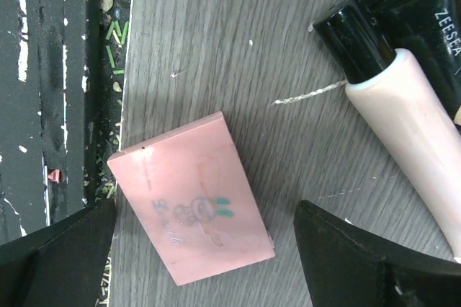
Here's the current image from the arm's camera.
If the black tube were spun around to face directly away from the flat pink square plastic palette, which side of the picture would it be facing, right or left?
right

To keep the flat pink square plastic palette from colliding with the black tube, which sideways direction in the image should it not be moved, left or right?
right

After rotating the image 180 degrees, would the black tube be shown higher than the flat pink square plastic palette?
no

